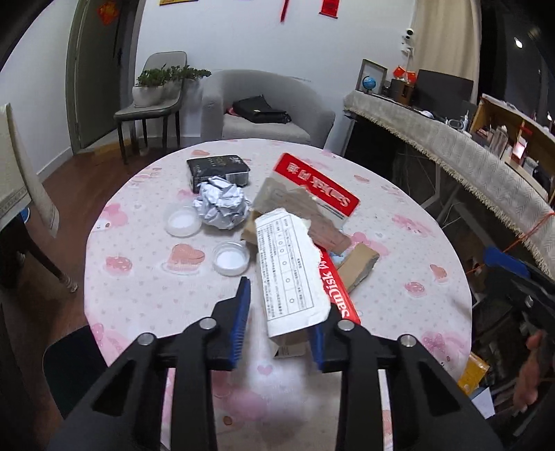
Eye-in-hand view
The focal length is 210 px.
Between the point at (x=137, y=148) and the red SanDisk card seen at (x=338, y=295), the one closer to the camera is the red SanDisk card seen at (x=338, y=295).
The distance between the lens and the torn white printed paper seen at (x=294, y=274) is 10.1 centimeters.
Measured from the camera, the round bench seen at (x=145, y=288) is 13.5 centimeters away.
distance from the torn white printed paper seen at (x=294, y=274) to the point at (x=234, y=121) is roughly 112.8 centimeters
Looking through the camera, the crumpled foil ball seen at (x=222, y=208) is about 17.5 centimeters away.
In this image, the depth of the point at (x=346, y=184) is roughly 32.3 centimeters.
From the lens, the point at (x=400, y=91) is about 118.6 centimeters away.
Seen from the camera, of the point at (x=383, y=378) and the point at (x=236, y=172) the further one is the point at (x=236, y=172).
